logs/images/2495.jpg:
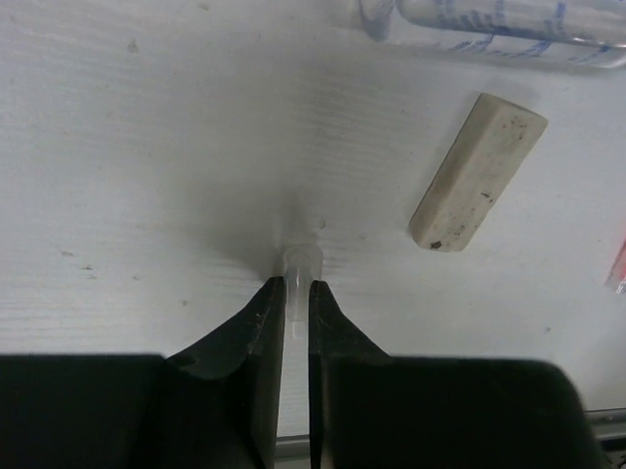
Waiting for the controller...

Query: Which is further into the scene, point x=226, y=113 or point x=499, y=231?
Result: Point x=499, y=231
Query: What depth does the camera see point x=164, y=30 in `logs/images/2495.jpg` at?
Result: 9.3 centimetres
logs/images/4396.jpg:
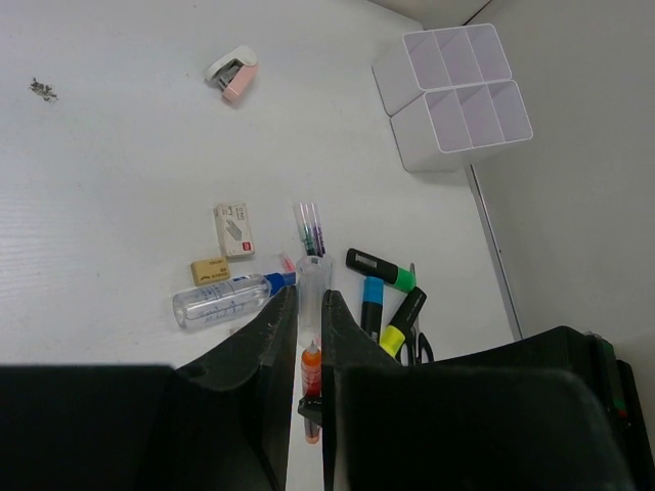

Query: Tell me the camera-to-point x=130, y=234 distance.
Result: 35.6 centimetres
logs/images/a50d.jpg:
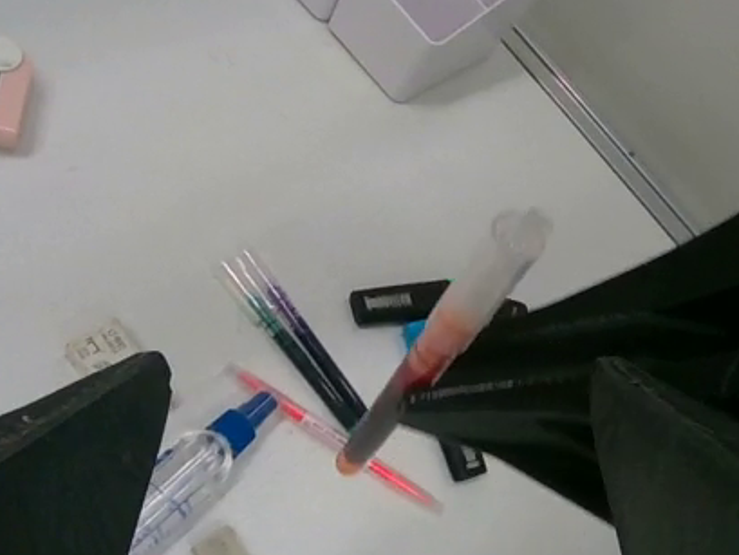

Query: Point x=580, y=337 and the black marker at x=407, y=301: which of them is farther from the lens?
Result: The black marker at x=407, y=301
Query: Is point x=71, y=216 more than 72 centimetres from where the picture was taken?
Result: Nope
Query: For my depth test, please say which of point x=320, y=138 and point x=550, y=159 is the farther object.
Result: Point x=550, y=159
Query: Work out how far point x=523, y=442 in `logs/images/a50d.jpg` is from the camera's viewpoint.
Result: 17.1 centimetres
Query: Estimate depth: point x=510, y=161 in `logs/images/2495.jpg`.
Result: 12.6 centimetres
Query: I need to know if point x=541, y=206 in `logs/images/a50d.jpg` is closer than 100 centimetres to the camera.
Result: Yep
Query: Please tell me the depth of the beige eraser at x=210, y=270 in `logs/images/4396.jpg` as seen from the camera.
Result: 37.8 centimetres
